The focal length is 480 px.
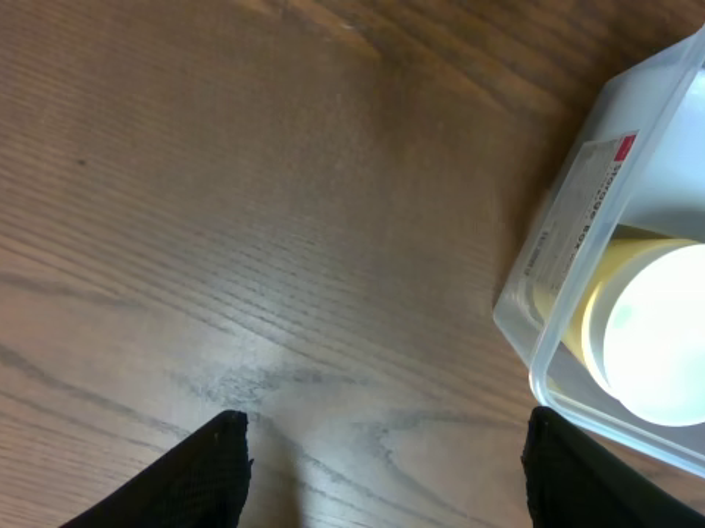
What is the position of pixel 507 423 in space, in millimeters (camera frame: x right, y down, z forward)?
(102, 105, 308)

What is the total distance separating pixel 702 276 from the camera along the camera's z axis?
0.186m

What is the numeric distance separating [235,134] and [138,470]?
0.218m

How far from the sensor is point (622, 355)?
191 mm

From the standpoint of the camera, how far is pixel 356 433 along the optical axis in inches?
12.04

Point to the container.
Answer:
(548, 279)

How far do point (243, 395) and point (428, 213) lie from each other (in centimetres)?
15.9

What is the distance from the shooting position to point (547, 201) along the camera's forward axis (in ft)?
0.928

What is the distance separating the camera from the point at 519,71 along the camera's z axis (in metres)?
0.269

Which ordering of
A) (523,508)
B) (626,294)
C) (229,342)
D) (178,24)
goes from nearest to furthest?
1. (626,294)
2. (178,24)
3. (229,342)
4. (523,508)

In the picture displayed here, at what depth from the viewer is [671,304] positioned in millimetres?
188

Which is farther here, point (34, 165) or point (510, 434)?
point (510, 434)

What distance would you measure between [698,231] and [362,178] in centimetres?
17.1

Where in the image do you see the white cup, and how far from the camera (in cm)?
(688,140), 20.8 cm

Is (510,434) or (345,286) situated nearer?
(345,286)

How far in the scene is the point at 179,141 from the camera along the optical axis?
271 mm

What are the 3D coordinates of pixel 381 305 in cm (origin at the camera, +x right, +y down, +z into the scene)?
(1.8, 2.6, 29.1)

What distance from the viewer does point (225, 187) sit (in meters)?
0.276

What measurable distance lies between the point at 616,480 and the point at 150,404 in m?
0.291

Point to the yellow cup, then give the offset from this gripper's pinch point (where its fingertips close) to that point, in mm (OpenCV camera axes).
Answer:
(688, 330), offset (136, -6, 95)
